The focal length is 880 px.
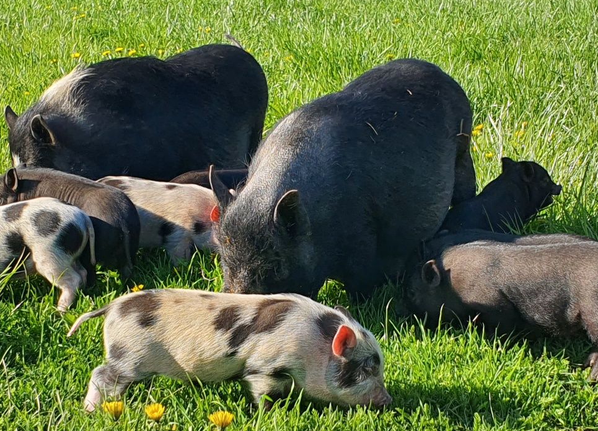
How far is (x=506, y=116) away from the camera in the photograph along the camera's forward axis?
6.09m

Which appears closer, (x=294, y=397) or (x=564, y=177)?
(x=294, y=397)

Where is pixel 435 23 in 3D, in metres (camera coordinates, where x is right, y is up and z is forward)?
(1.31, 1.85, 8.59)

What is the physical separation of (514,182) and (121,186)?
6.90 ft

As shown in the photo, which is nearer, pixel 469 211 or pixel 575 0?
pixel 469 211

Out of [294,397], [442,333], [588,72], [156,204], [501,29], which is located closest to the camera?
[294,397]

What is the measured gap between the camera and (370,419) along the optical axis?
3079mm

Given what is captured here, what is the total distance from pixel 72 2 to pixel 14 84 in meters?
4.11

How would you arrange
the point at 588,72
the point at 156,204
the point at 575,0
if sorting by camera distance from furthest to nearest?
the point at 575,0, the point at 588,72, the point at 156,204

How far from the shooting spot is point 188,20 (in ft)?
29.7

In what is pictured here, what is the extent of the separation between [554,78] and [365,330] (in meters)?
4.16

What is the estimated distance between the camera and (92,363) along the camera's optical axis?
3.41 m

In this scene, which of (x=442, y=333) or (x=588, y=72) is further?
(x=588, y=72)

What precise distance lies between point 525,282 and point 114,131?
2526mm

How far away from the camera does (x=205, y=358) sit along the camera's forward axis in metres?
3.07

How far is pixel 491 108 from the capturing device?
632 centimetres

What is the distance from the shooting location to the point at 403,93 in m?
4.60

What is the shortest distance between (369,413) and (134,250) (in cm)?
170

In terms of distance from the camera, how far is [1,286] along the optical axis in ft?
12.4

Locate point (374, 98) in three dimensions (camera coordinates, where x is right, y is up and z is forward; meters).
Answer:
(0.38, 0.59, 4.49)

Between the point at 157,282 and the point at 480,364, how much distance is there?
1.62 metres

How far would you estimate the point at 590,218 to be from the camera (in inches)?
182

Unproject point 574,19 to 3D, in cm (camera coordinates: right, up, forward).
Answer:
(270, 192, 879)
